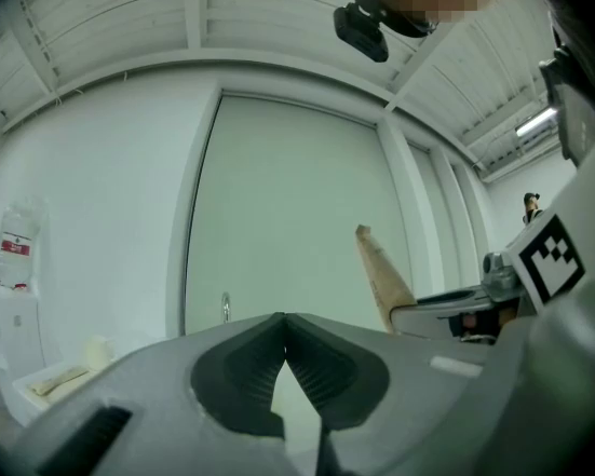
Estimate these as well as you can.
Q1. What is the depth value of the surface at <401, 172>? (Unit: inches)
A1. About 51.5 inches from the camera.

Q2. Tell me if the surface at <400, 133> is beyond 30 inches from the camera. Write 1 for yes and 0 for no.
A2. 1

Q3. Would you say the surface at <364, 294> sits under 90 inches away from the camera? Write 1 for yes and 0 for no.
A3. 1

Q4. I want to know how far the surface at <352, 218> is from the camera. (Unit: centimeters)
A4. 109.9 centimeters, roughly.

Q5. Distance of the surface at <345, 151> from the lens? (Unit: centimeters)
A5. 128.1 centimeters from the camera.

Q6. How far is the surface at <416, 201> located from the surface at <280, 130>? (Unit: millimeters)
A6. Around 1241 millimeters.

